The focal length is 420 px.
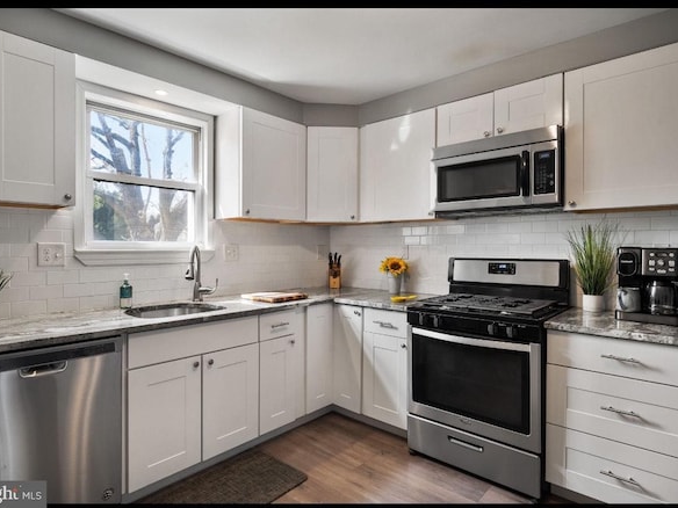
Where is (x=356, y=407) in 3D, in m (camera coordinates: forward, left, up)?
(2.93, -0.13, -1.08)

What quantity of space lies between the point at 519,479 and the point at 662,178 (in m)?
1.66

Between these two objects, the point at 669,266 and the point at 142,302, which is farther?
the point at 142,302

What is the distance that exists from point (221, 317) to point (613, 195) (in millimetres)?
2194

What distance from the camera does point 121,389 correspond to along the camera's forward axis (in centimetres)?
193

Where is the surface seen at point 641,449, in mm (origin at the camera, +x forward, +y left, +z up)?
(1853, -1335, -864)

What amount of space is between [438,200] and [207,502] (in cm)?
218

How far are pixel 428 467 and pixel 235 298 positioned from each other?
1.65 meters

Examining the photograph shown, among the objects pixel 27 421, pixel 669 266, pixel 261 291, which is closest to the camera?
pixel 27 421

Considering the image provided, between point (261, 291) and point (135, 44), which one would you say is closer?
point (135, 44)

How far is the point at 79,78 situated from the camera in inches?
93.6

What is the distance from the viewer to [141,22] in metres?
2.13

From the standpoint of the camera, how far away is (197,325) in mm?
2238

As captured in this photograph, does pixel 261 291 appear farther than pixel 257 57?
Yes

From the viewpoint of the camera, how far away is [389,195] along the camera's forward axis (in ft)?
10.2

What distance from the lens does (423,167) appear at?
2923 millimetres

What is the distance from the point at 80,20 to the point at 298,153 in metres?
1.57

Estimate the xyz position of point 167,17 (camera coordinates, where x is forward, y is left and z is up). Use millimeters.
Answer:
(2088, 861, 1187)

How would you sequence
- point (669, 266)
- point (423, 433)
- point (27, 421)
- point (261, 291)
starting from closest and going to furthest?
point (27, 421) → point (669, 266) → point (423, 433) → point (261, 291)

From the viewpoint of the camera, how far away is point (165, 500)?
6.72 feet

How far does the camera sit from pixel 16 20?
6.24 ft

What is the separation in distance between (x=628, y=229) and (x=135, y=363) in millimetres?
2732

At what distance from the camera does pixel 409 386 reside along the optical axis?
2.57m
